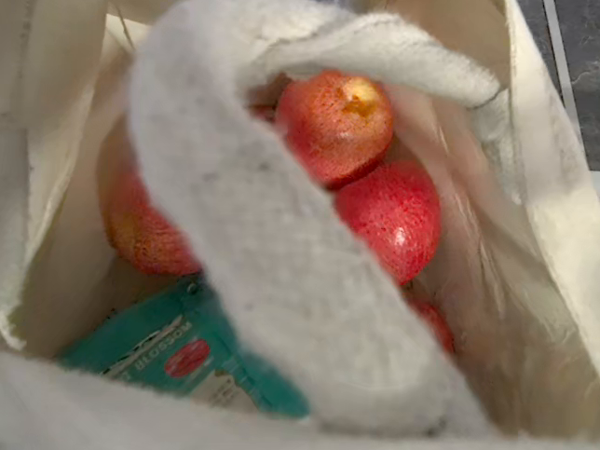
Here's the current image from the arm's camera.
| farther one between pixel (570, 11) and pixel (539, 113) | Pixel (570, 11). |
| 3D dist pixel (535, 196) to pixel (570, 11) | 17.6 inches. |
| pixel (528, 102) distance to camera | 6.3 inches. |
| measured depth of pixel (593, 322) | 6.7 inches. |
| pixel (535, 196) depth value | 6.6 inches. |
